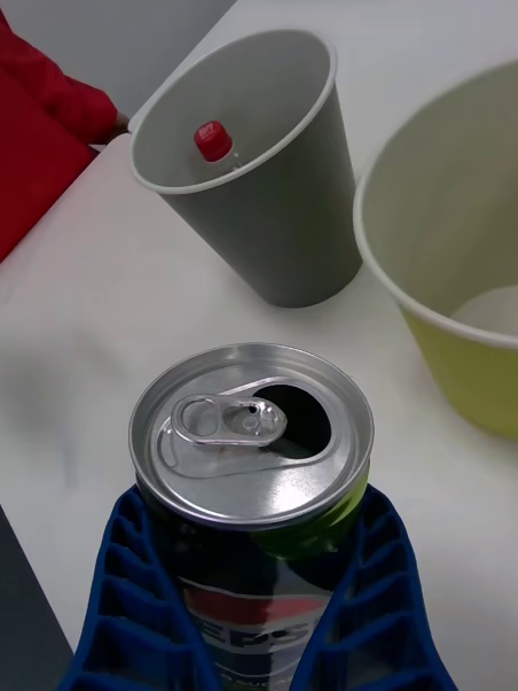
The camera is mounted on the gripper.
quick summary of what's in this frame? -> A blue gripper holds a Pepsi can over a white table with a grey bin containing a red-capped bottle and a yellow-green bin beside it, and someone's red sleeve is at the left.
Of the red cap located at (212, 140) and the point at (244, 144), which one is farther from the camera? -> The point at (244, 144).
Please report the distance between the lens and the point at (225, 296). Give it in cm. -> Roughly 60.0 cm.
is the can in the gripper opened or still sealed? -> The can is opened.
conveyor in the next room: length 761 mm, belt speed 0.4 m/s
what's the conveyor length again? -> 761 mm
